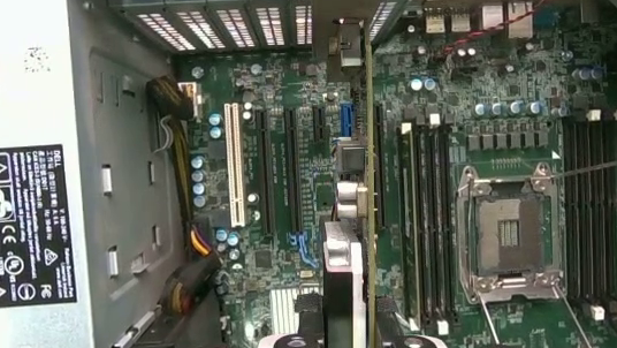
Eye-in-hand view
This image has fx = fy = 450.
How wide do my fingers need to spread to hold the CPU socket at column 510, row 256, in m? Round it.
0.08

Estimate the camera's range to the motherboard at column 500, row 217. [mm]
334

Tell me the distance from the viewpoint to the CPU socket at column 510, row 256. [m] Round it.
0.34

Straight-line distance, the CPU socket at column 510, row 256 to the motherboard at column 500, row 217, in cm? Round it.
3

